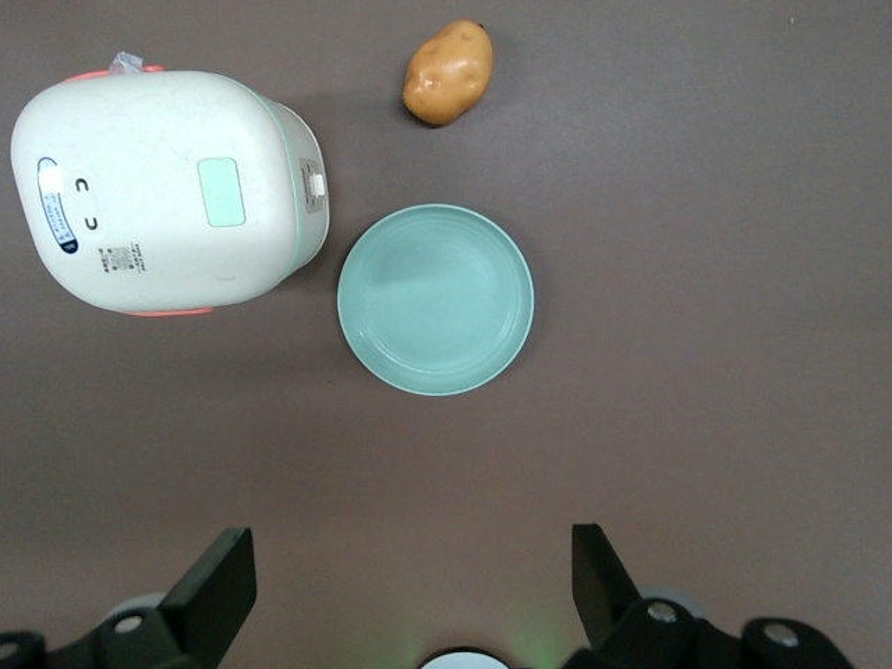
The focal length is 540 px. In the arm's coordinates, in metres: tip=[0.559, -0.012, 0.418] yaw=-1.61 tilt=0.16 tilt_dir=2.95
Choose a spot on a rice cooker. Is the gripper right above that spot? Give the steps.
Rice cooker: pixel (162, 188)
Going straight down, the gripper lands at: (453, 273)
Error right in the image ≈ -0.188 m
Error up in the image ≈ 0.092 m
Image right, in the arm's axes = (cos(yaw), sin(yaw)) = (cos(-1.61), sin(-1.61)) = (-0.039, -0.999)
Image up, in the arm's axes = (-sin(yaw), cos(yaw)) = (0.999, -0.039)
Move = error right · image right + error up · image up = -0.188 · (-0.039, -0.999) + 0.092 · (0.999, -0.039) = (0.099, 0.184) m
Target = tip + move = (0.559, -0.012) + (0.099, 0.184) = (0.658, 0.172) m
Length of the move = √(0.099² + 0.184²) = 0.209 m
Lined up (within 0.02 m)? 0.209 ≥ 0.02, so no
